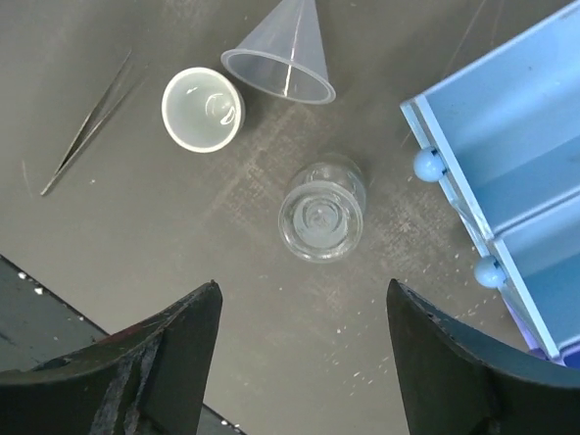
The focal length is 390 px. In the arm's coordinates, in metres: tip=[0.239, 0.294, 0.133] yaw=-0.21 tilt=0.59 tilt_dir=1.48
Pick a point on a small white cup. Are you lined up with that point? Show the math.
Small white cup: pixel (203, 112)
Spot straight below the gripper: (310, 262)
Offset right in the image ~ -0.074 m
Offset up in the image ~ 0.069 m
Image right, in the arm's axes = (cos(yaw), sin(yaw)) = (cos(-0.21), sin(-0.21)) = (0.978, -0.208)
Image up, in the arm's axes = (-sin(yaw), cos(yaw)) = (0.208, 0.978)
Move = offset right * image right + offset up * image up = -0.074 * (0.978, -0.208) + 0.069 * (0.208, 0.978) = (-0.058, 0.083) m
New position = tip + move = (0.239, 0.294) + (-0.058, 0.083) = (0.181, 0.377) m
Distance to move = sqrt((-0.058)**2 + 0.083**2) = 0.101 m
Lined up (within 0.02 m)? 0.101 >= 0.02, so no
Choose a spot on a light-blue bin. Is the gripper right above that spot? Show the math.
Light-blue bin: pixel (521, 134)
Spot straight below the gripper: (310, 262)
Offset right in the image ~ 0.124 m
Offset up in the image ~ 0.058 m
Image right, in the arm's axes = (cos(yaw), sin(yaw)) = (cos(-0.21), sin(-0.21)) = (0.978, -0.208)
Image up, in the arm's axes = (-sin(yaw), cos(yaw)) = (0.208, 0.978)
Move = offset right * image right + offset up * image up = 0.124 * (0.978, -0.208) + 0.058 * (0.208, 0.978) = (0.133, 0.031) m
New position = tip + move = (0.239, 0.294) + (0.133, 0.031) = (0.372, 0.325) m
Distance to move = sqrt(0.133**2 + 0.031**2) = 0.137 m
Lined up (within 0.02 m)? 0.137 >= 0.02, so no
